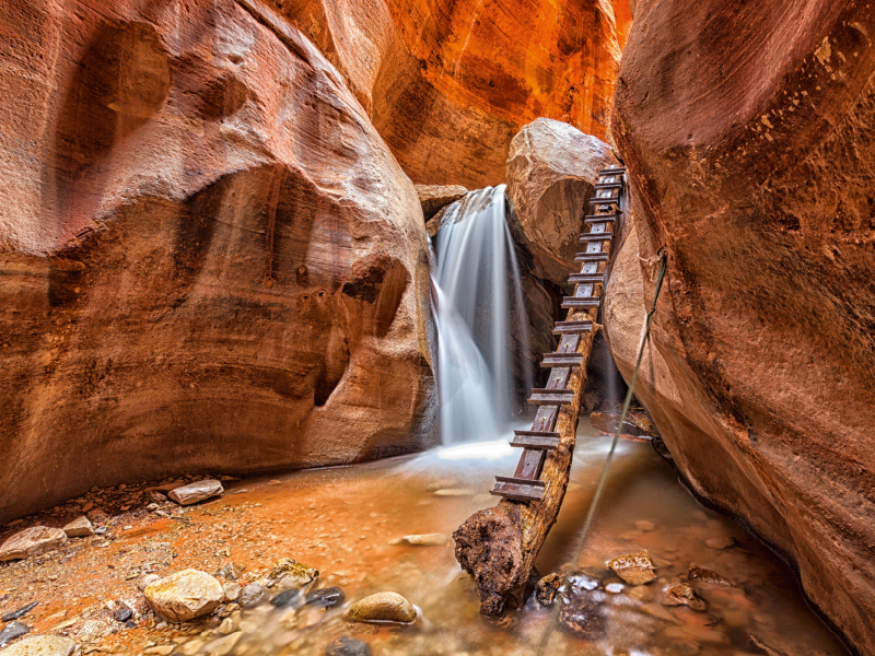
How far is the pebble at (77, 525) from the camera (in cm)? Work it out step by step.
Opposite edges: (62, 528), (93, 528)
Physical size ≈ 23.9 cm
Apparent size = 93 - 62 = 31 px
Focal length ≈ 430 px
Distance from the camera = focal length × physical size / apparent size = 430 × 23.9 / 31 = 331.5 cm
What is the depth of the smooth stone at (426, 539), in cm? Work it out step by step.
Opposite edges: (400, 540), (448, 538)
Physical size ≈ 36.4 cm
Apparent size = √((448 - 400)² + (540 - 538)²) = 48 px
Distance from the camera = focal length × physical size / apparent size = 430 × 36.4 / 48 = 326.1 cm
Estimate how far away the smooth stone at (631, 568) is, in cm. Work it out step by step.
Opposite edges: (608, 567), (651, 558)
Physical size ≈ 28.9 cm
Apparent size = √((651 - 608)² + (567 - 558)²) = 44 px
Distance from the camera = focal length × physical size / apparent size = 430 × 28.9 / 44 = 282.4 cm
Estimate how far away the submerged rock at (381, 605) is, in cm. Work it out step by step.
Opposite edges: (347, 611), (417, 613)
Physical size ≈ 38.3 cm
Apparent size = √((417 - 347)² + (613 - 611)²) = 70 px
Distance from the camera = focal length × physical size / apparent size = 430 × 38.3 / 70 = 235.3 cm
